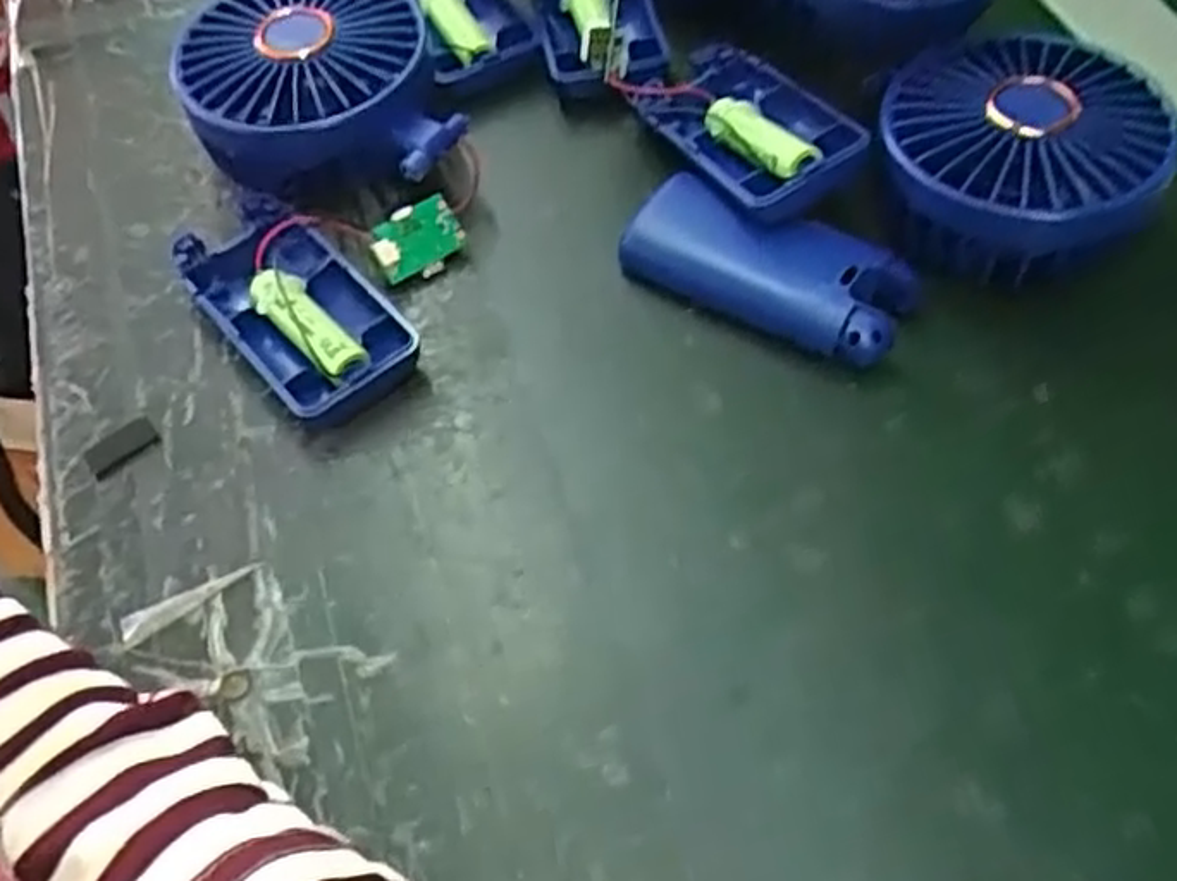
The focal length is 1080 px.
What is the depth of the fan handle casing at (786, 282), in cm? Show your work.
Edges: (641, 207), (910, 311)
True size ~ 9.3 cm
Size in pixels = sqrt((910 - 641)**2 + (311 - 207)**2) = 288 px
Distance from the camera = focal length * true size / size in pixels = 1080 * 9.3 / 288 = 34.9 cm
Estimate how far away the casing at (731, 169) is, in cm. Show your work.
Edges: (690, 55), (840, 185)
True size ~ 6.8 cm
Size in pixels = sqrt((840 - 690)**2 + (185 - 55)**2) = 198 px
Distance from the camera = focal length * true size / size in pixels = 1080 * 6.8 / 198 = 37.1 cm
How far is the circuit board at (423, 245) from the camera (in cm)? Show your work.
Edges: (377, 262), (458, 220)
True size ~ 3.1 cm
Size in pixels = sqrt((458 - 377)**2 + (262 - 220)**2) = 91 px
Distance from the camera = focal length * true size / size in pixels = 1080 * 3.1 / 91 = 36.8 cm
